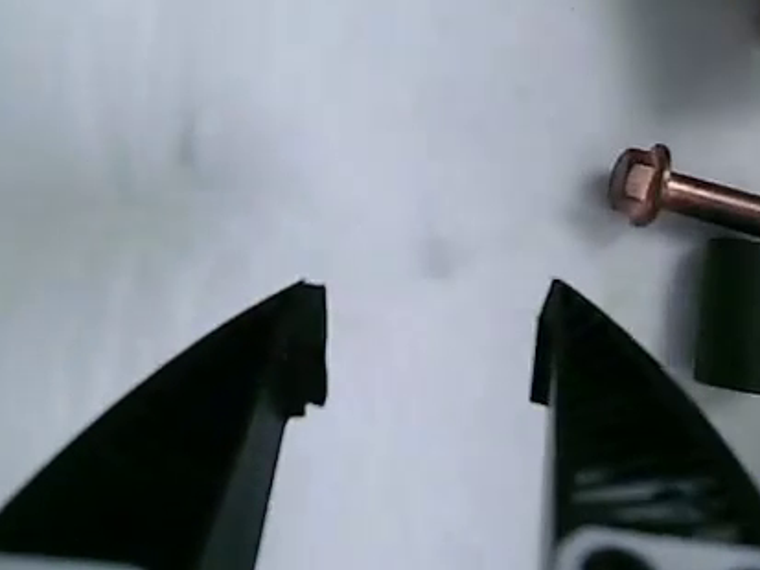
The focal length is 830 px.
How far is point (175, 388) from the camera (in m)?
0.106
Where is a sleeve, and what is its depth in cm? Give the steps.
Position in the image: (746, 311)
Edge pixels: (733, 390), (748, 240)
Size in the image = √((748 − 733)² + (390 − 240)²) = 151 px
Real size ≈ 3.4 cm
Distance = focal length × real size ÷ size in the image = 830 × 3.4 ÷ 151 = 18.7 cm
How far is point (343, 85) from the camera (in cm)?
21.7
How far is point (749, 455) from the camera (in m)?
0.199
